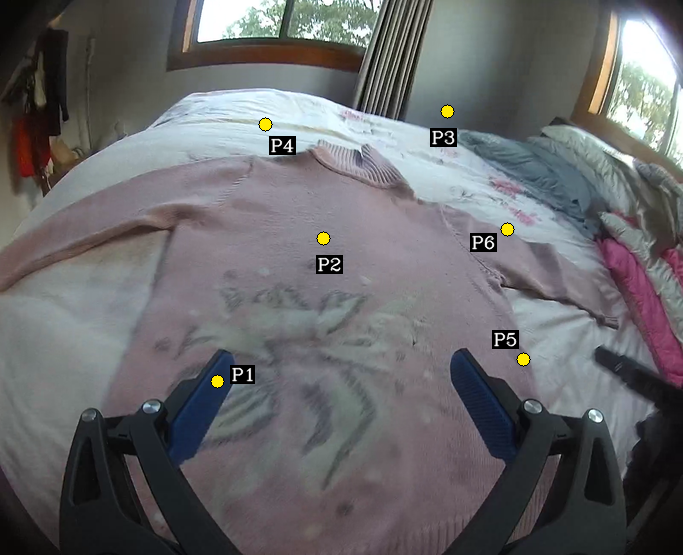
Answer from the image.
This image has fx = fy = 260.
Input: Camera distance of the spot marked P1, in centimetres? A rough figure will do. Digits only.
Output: 9
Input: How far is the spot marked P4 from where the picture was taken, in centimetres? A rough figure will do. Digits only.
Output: 53
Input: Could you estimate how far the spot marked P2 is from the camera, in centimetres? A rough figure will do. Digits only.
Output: 29
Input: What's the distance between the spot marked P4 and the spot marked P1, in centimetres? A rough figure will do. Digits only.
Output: 62
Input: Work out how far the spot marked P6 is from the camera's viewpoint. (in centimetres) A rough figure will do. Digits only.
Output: 46
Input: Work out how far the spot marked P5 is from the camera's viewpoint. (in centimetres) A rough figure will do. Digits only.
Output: 26
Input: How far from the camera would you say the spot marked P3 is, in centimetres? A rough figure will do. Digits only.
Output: 149
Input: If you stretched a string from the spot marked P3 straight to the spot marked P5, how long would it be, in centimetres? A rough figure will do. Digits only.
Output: 187
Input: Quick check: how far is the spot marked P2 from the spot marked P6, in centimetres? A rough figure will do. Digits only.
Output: 40
